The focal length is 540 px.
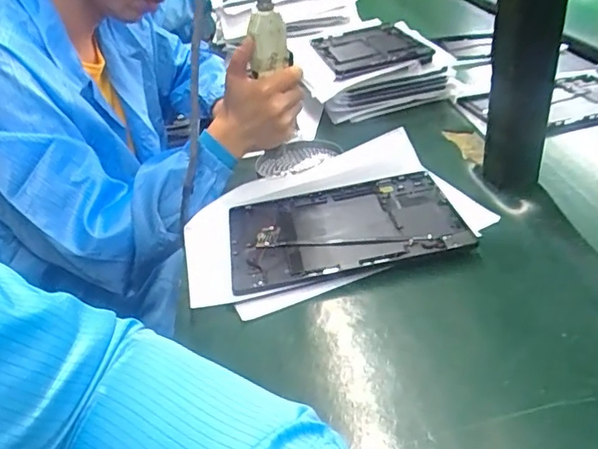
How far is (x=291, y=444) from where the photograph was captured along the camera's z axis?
0.29 meters

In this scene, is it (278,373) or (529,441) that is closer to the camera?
(529,441)

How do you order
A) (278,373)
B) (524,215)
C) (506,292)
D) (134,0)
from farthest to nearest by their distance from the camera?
(134,0)
(524,215)
(506,292)
(278,373)

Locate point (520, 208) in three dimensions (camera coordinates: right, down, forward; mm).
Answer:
(226, -16, 549)

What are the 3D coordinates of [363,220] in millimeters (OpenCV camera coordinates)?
(69, -4, 573)

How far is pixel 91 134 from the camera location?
64.7 cm

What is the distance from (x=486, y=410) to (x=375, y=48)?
657 mm

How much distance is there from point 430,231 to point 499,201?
0.10 m

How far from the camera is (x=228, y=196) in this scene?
63.1cm

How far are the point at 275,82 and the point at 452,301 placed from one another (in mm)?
303

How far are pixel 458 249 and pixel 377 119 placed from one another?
0.37 meters

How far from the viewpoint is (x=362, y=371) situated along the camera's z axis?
1.365ft

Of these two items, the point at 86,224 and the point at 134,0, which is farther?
the point at 134,0

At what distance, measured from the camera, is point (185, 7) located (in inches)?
59.17

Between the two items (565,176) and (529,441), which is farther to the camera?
(565,176)

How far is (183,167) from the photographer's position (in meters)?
0.61

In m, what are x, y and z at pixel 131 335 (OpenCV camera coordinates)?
(-0.112, 0.074, 0.359)

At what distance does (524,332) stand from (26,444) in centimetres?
35.5

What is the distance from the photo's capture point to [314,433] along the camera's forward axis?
304 millimetres

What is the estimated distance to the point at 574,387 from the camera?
38.0 centimetres

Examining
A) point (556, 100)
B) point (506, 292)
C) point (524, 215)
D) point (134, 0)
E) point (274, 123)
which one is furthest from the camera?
point (556, 100)

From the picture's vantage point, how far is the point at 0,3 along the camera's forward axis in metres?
0.61

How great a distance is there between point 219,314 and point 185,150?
0.23 m
